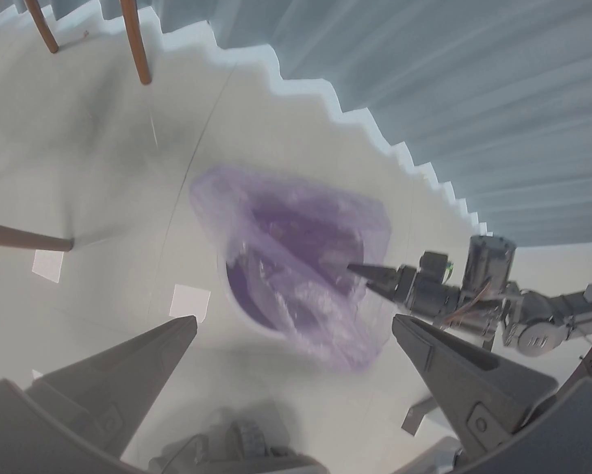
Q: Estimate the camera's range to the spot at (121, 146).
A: Maybe 35.5 centimeters.
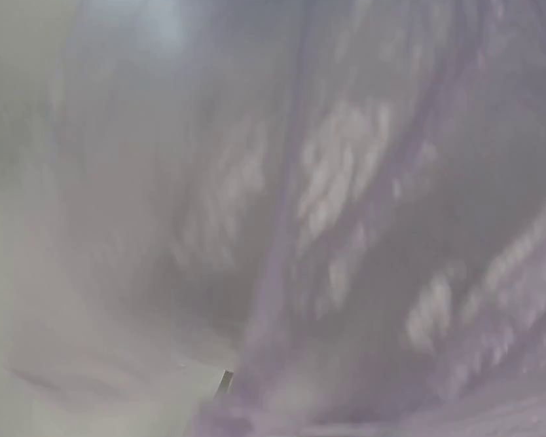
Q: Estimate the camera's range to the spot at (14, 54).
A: Maybe 34.2 centimeters.
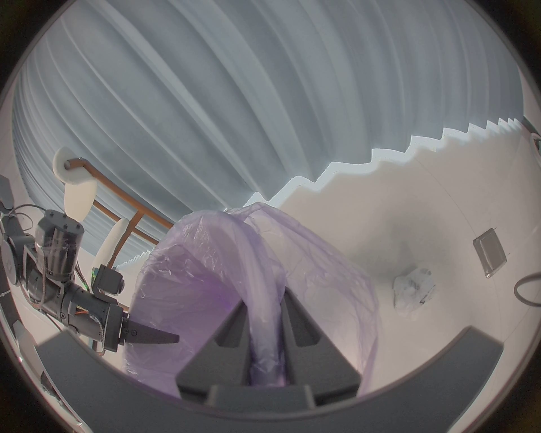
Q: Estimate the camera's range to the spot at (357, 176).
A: Maybe 51.8 centimeters.
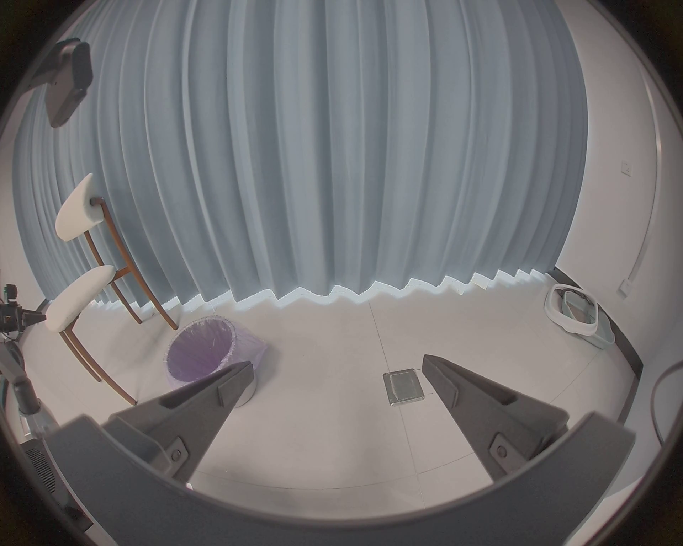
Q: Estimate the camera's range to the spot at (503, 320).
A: Maybe 70.1 centimeters.
